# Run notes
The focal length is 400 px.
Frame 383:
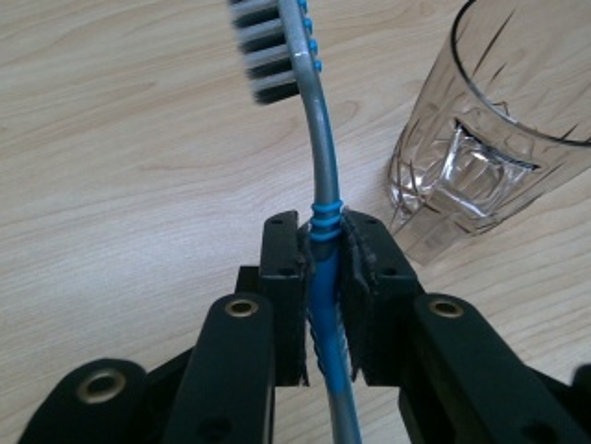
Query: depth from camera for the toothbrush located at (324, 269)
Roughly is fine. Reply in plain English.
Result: The distance from the camera to the toothbrush located at (324, 269) is 100 mm.
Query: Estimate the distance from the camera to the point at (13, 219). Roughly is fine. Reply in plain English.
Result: From the viewpoint of this photo, the point at (13, 219) is 210 mm away.
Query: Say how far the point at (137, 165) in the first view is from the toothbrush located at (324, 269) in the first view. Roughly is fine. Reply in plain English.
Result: Measured in 3D, the distance from the point at (137, 165) in the first view to the toothbrush located at (324, 269) in the first view is 168 mm.
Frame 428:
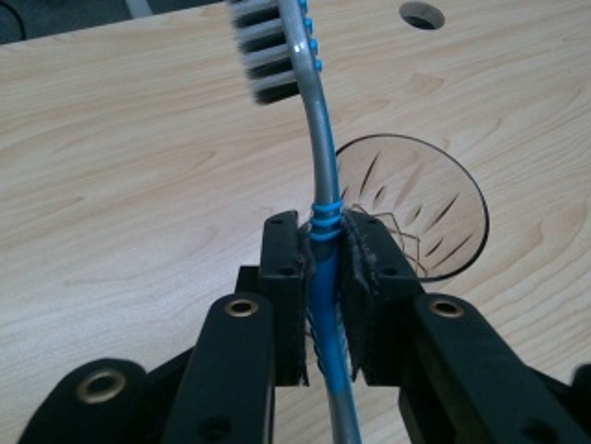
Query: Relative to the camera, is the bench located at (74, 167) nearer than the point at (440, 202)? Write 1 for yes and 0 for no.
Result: 0
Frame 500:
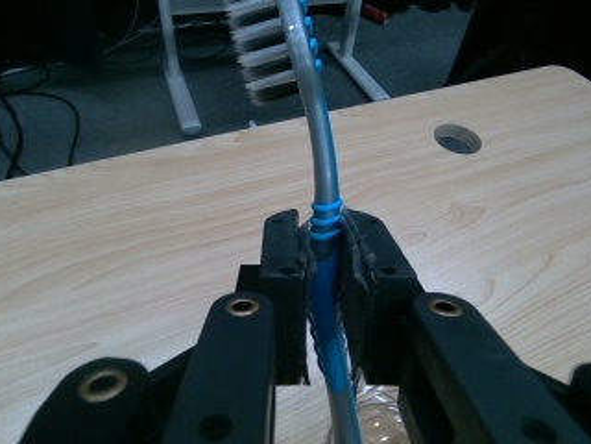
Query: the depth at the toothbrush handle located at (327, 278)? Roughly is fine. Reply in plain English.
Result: The toothbrush handle located at (327, 278) sits 100 mm from the camera.
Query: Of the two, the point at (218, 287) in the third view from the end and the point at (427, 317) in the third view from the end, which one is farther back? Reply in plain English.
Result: Seen from the camera, of the point at (218, 287) in the third view from the end and the point at (427, 317) in the third view from the end the further one is the point at (218, 287) in the third view from the end.
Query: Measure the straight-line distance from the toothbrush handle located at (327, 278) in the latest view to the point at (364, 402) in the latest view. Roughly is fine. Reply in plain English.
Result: The segment joining the toothbrush handle located at (327, 278) in the latest view and the point at (364, 402) in the latest view has a length of 172 mm.
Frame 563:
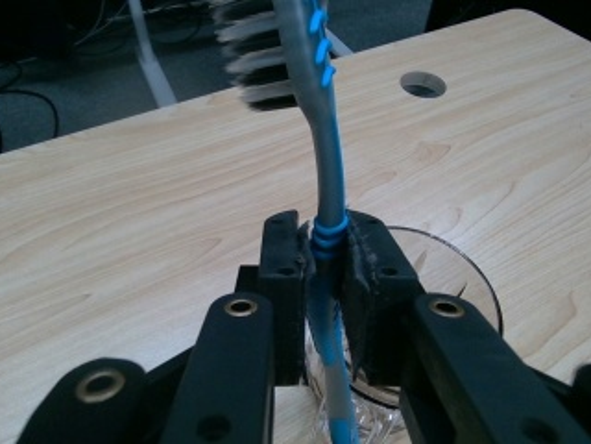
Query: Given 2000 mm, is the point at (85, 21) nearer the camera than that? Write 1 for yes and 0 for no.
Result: 1
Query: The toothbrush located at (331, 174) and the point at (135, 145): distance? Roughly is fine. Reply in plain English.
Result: The vector from the toothbrush located at (331, 174) to the point at (135, 145) has a length of 316 mm.
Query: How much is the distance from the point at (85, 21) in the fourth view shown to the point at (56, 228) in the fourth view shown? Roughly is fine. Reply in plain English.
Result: Taking depth into account, the point at (85, 21) in the fourth view shown and the point at (56, 228) in the fourth view shown are 1651 mm apart.
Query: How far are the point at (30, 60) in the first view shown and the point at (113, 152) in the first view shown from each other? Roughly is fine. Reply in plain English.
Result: The real-world distance between the point at (30, 60) in the first view shown and the point at (113, 152) in the first view shown is approximately 93 mm.
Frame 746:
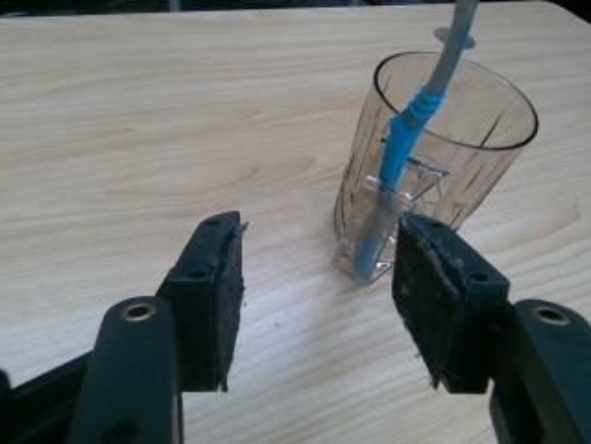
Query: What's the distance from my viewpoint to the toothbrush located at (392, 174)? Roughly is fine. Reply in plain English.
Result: Along the camera's viewing axis, the toothbrush located at (392, 174) is 161 mm out.
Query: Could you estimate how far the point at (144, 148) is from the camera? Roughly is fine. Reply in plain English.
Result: The image puts the point at (144, 148) at a depth of 274 mm.
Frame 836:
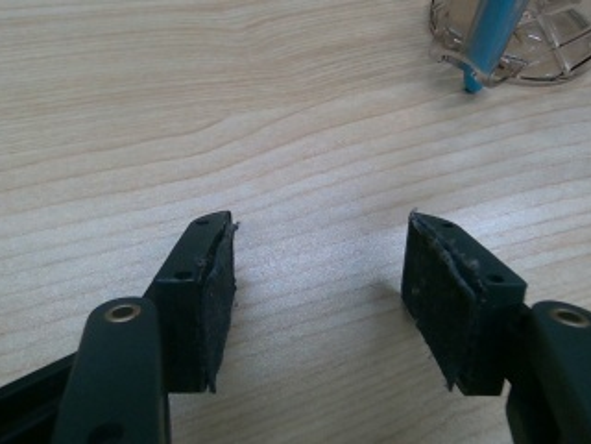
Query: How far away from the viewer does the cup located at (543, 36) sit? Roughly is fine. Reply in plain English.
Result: The range from the camera to the cup located at (543, 36) is 139 mm.
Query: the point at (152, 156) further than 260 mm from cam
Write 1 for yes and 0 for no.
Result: 0
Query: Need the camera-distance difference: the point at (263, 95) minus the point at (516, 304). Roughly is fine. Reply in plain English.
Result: The distance from the camera to the point at (263, 95) exceeds that to the point at (516, 304) by 77 mm.
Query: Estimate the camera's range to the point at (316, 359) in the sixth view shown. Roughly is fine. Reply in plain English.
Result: The point at (316, 359) in the sixth view shown lies at roughly 100 mm from the camera.
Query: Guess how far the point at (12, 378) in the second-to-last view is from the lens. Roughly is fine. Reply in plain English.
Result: From the lens, the point at (12, 378) in the second-to-last view is about 171 mm away.
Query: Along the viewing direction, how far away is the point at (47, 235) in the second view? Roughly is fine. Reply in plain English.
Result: The point at (47, 235) in the second view sits 251 mm from the camera.
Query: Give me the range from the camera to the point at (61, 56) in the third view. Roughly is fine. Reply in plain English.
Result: From the lens, the point at (61, 56) in the third view is about 1477 mm away.
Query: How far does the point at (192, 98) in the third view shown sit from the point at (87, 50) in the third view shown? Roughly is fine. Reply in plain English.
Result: The real-world distance between the point at (87, 50) in the third view shown and the point at (192, 98) in the third view shown is approximately 421 mm.
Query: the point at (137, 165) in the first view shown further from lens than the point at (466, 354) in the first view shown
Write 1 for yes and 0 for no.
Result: 1
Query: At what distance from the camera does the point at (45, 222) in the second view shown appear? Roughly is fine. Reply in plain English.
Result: Looking through the camera, the point at (45, 222) in the second view shown is about 255 mm away.
